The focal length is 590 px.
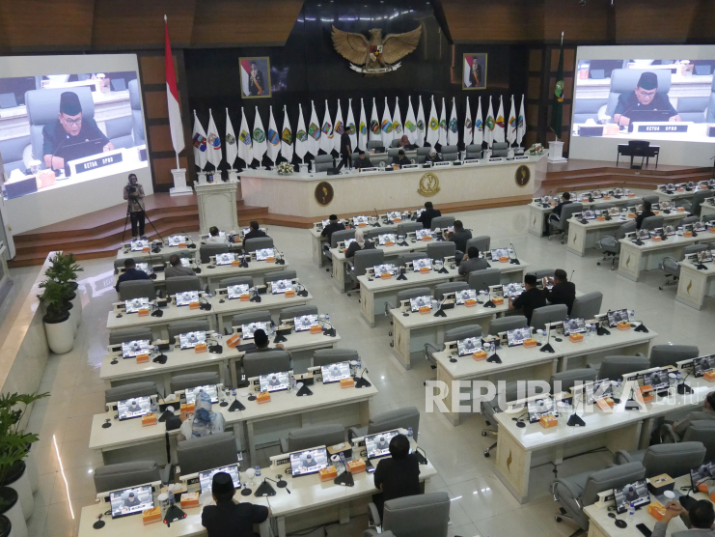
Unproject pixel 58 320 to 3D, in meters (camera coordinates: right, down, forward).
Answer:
(-4.69, 0.81, 9.36)

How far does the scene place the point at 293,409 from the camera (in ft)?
21.2

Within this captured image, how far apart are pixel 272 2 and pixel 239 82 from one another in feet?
8.31

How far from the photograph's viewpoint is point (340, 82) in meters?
19.4

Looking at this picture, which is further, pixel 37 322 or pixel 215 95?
pixel 215 95

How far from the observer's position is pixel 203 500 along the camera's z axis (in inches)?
205

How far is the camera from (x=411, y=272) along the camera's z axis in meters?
10.2

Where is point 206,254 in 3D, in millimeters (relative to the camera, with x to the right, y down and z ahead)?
(-2847, -263, 11165)

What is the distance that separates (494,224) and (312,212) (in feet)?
15.8

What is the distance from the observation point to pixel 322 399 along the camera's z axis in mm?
6597

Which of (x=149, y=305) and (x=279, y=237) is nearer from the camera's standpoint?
(x=149, y=305)

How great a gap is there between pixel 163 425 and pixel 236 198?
10909 mm

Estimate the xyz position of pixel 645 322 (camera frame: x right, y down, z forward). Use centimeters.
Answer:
(495, 92, 1003)

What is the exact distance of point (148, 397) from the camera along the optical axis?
647 cm

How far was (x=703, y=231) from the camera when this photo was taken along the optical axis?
12.2 meters

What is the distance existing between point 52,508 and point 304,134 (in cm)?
1432

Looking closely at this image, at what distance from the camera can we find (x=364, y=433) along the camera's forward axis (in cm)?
633

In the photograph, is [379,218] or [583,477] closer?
[583,477]

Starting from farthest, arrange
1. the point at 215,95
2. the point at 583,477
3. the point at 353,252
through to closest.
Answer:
the point at 215,95
the point at 353,252
the point at 583,477

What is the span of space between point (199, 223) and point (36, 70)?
16.4 feet

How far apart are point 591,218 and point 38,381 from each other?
1125cm

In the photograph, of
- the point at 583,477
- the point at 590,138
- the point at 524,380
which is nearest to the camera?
the point at 583,477

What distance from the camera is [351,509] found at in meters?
5.96
